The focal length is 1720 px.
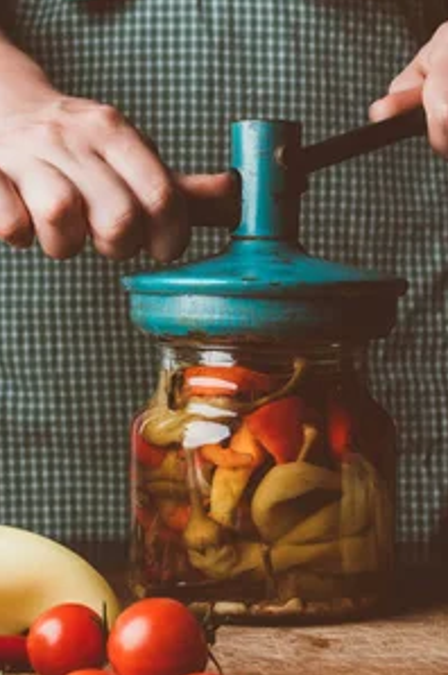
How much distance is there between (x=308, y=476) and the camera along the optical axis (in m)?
1.02

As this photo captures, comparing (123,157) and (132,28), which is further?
(132,28)

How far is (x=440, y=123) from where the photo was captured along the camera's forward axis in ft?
4.03

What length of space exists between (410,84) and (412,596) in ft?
1.26

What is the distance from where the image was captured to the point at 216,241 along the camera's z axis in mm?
1657

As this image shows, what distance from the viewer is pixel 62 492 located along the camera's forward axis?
1593 millimetres

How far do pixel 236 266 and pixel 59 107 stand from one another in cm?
21

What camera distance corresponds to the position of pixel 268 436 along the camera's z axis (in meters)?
1.03

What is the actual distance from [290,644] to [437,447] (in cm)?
64

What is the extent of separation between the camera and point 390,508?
3.59 ft

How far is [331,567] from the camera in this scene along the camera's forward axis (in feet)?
3.51

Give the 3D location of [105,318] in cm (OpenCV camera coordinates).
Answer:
(-11, -2, 161)

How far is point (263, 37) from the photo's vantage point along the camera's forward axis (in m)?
1.63

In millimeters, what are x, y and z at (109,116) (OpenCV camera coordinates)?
(-78, -151, 1173)

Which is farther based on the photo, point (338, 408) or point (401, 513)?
point (401, 513)

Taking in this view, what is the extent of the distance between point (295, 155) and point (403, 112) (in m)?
0.13

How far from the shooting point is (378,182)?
1656 mm

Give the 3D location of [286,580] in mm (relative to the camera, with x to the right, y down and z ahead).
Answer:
(38, 150, 1064)

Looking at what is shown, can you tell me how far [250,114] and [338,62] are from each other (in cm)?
10

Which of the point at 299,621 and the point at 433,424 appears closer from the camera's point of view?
the point at 299,621

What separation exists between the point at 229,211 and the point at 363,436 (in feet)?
0.58
